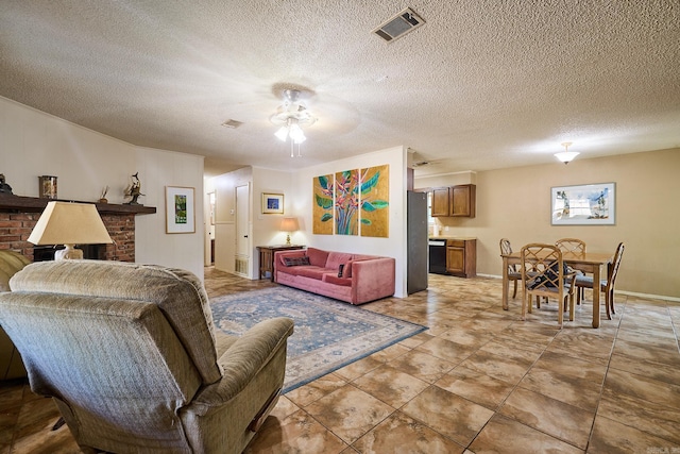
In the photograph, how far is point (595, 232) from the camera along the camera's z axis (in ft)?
17.7

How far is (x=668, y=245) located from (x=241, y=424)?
657 centimetres

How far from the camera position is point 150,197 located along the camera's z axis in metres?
4.88

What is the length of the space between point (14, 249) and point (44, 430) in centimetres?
215

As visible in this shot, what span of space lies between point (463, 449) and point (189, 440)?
4.40 feet

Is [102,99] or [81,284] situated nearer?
[81,284]

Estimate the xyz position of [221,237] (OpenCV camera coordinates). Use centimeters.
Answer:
(-288, 26, 733)

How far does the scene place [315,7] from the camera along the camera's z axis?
5.56 ft

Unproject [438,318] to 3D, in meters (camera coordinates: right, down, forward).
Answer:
(1.21, 1.13, 3.71)

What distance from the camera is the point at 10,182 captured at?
3.00m

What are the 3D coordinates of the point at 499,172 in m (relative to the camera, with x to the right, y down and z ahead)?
(3.48, -1.18, 6.57)

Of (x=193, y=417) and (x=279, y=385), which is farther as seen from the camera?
(x=279, y=385)

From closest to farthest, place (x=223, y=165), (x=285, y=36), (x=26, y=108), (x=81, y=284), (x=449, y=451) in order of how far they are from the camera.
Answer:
(x=81, y=284) < (x=449, y=451) < (x=285, y=36) < (x=26, y=108) < (x=223, y=165)

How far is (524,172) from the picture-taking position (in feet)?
20.4

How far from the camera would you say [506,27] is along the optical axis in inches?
72.6

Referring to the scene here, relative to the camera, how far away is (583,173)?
5.51 m

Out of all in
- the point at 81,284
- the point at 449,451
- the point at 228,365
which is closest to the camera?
the point at 81,284

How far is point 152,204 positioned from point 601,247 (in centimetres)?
773

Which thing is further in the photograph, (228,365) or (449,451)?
(449,451)

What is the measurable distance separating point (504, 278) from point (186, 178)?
5.25 m

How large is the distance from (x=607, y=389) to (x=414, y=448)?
1.60 m

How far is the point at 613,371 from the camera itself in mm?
2398

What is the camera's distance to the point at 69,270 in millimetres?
1162
